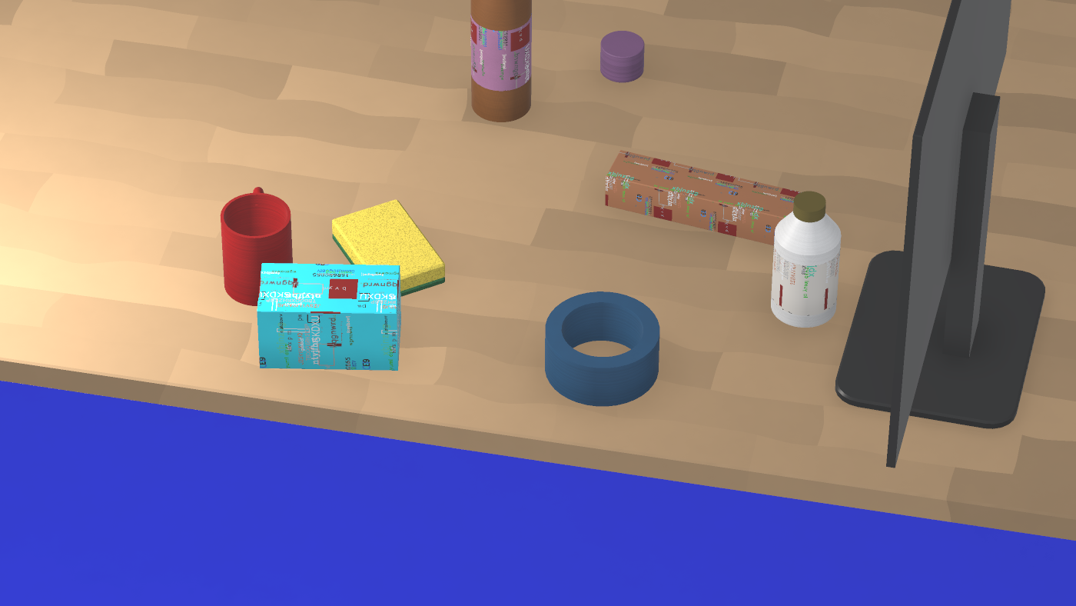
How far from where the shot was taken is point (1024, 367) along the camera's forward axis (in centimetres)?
403.2

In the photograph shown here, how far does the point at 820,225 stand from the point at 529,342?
295 mm

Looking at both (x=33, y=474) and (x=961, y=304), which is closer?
(x=961, y=304)

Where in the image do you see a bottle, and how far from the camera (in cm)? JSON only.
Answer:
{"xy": [805, 264], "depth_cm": 403.5}

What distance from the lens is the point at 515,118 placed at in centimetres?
431.6

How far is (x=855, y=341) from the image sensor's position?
13.313 ft

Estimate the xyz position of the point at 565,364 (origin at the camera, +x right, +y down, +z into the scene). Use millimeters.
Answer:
(25, 57, 3987)

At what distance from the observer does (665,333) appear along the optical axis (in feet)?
13.387

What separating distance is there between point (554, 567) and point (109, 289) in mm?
1125

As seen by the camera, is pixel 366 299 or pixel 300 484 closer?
pixel 366 299

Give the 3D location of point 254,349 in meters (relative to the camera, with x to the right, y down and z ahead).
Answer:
(-0.266, 0.044, 4.060)

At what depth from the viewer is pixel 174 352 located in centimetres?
405.6

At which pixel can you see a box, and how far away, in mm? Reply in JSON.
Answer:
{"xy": [697, 197], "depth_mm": 4171}

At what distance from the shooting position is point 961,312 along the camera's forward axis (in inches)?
157.77

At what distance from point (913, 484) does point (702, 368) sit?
243 mm

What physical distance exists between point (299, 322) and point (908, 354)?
0.608 metres

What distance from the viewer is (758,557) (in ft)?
16.816

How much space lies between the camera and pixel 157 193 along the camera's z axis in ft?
13.877

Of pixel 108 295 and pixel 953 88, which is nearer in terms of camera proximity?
pixel 953 88
